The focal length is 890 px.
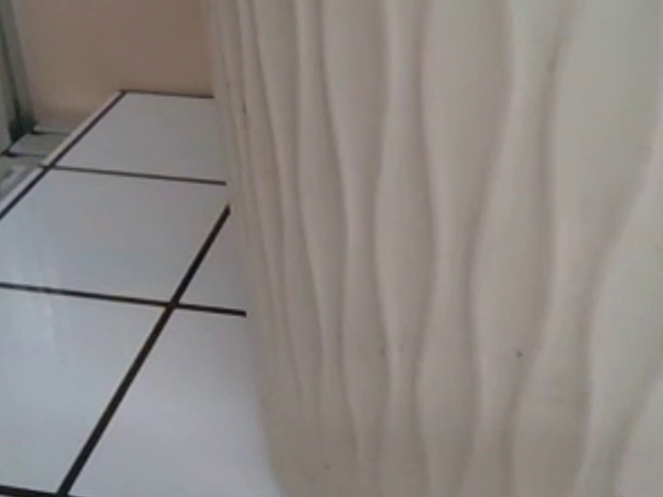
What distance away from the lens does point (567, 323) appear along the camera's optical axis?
0.474 feet

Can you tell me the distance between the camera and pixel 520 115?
0.13 m

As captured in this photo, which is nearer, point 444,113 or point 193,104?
point 444,113

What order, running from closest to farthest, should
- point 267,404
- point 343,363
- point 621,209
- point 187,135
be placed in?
1. point 621,209
2. point 343,363
3. point 267,404
4. point 187,135

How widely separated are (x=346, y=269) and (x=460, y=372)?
0.03m

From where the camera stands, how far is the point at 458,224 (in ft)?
0.48

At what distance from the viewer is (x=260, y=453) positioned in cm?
27.8

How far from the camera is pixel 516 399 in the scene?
6.27 inches

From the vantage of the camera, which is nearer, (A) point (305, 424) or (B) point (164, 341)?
(A) point (305, 424)

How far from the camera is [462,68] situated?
129 millimetres

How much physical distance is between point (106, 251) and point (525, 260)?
0.27 m

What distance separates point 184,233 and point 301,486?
0.18 meters

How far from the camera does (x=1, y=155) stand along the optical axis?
495mm

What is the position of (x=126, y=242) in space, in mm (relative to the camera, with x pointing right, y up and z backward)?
(-88, 2, -387)

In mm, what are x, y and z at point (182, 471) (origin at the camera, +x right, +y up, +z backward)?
(-46, -69, -272)

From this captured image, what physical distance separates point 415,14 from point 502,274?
4.5cm

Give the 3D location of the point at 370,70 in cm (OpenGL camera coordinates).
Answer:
(0.6, 2.8, -14.0)

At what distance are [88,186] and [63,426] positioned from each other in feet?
0.55

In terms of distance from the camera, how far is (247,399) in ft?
0.98

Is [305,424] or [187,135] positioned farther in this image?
[187,135]

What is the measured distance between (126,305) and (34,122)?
0.741 feet

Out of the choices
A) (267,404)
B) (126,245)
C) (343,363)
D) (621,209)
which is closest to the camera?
(621,209)

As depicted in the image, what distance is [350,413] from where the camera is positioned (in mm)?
191
